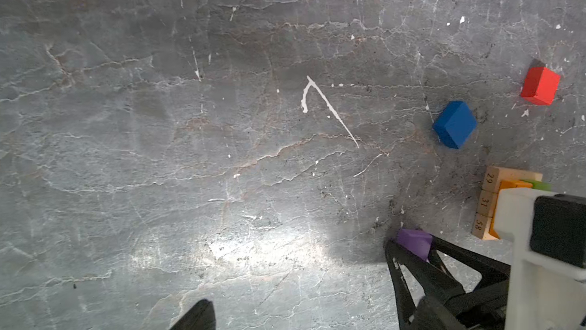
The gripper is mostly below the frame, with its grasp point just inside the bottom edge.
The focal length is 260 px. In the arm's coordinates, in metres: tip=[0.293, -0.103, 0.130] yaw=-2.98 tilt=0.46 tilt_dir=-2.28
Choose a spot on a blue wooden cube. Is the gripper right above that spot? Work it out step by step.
Blue wooden cube: pixel (454, 122)
Going straight down, the gripper lands at: (258, 207)
Gap right in the picture ≈ 0.174 m
Gap up in the picture ≈ 0.060 m
Picture right, in the arm's axes = (cos(yaw), sin(yaw)) = (cos(-2.98), sin(-2.98)) = (-0.987, -0.161)
Picture up, in the arm's axes = (-sin(yaw), cos(yaw)) = (0.161, -0.987)
Move = gap right × picture right + gap up × picture up = 0.174 × (-0.987, -0.161) + 0.060 × (0.161, -0.987) = (-0.162, -0.087) m
Target = tip + move = (0.293, -0.103) + (-0.162, -0.087) = (0.131, -0.190) m
Length of the move = √((-0.162)² + (-0.087)²) = 0.184 m
Lined up (within 0.02 m)? 0.184 ≥ 0.02, so no
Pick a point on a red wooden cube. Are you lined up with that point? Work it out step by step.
Red wooden cube: pixel (540, 85)
Going straight down, the gripper lands at: (258, 207)
Gap right in the picture ≈ 0.285 m
Gap up in the picture ≈ 0.093 m
Picture right, in the arm's axes = (cos(yaw), sin(yaw)) = (cos(-2.98), sin(-2.98)) = (-0.987, -0.161)
Picture up, in the arm's axes = (-sin(yaw), cos(yaw)) = (0.161, -0.987)
Move = gap right × picture right + gap up × picture up = 0.285 × (-0.987, -0.161) + 0.093 × (0.161, -0.987) = (-0.266, -0.138) m
Target = tip + move = (0.293, -0.103) + (-0.266, -0.138) = (0.027, -0.241) m
Length of the move = √((-0.266)² + (-0.138)²) = 0.300 m
Lined up (within 0.02 m)? 0.300 ≥ 0.02, so no
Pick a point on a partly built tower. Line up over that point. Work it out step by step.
Partly built tower: pixel (487, 203)
Going straight down, the gripper lands at: (258, 207)
Gap right in the picture ≈ 0.241 m
Gap up in the picture ≈ -0.022 m
Picture right, in the arm's axes = (cos(yaw), sin(yaw)) = (cos(-2.98), sin(-2.98)) = (-0.987, -0.161)
Picture up, in the arm's axes = (-sin(yaw), cos(yaw)) = (0.161, -0.987)
Move = gap right × picture right + gap up × picture up = 0.241 × (-0.987, -0.161) + (-0.022) × (0.161, -0.987) = (-0.241, -0.017) m
Target = tip + move = (0.293, -0.103) + (-0.241, -0.017) = (0.052, -0.120) m
Length of the move = √((-0.241)² + (-0.017)²) = 0.242 m
Already lined up (within 0.02 m)? 0.242 ≥ 0.02, so no
